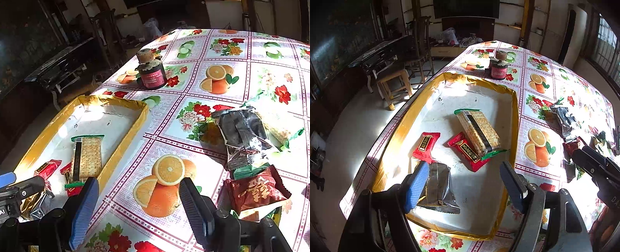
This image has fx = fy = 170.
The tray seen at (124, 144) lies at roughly 9.2 inches from the camera.
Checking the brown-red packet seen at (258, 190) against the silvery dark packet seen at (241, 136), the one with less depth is the brown-red packet.
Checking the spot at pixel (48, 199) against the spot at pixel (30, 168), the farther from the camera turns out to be the spot at pixel (30, 168).
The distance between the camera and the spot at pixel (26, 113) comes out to 88.0 inches.
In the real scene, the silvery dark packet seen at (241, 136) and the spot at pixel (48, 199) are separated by 11.7 inches, point to point.
